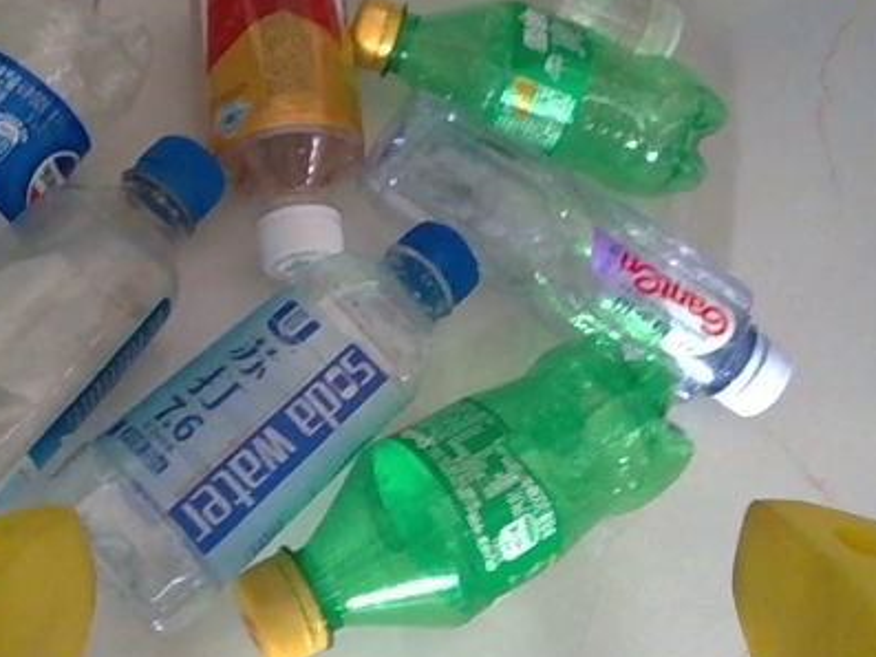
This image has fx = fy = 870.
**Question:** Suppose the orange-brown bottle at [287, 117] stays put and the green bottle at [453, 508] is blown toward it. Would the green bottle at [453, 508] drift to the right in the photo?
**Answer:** no

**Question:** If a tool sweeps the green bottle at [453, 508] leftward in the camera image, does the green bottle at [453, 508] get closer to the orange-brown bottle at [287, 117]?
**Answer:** yes

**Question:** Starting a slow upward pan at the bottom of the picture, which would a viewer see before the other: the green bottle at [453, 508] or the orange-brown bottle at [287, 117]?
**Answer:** the green bottle

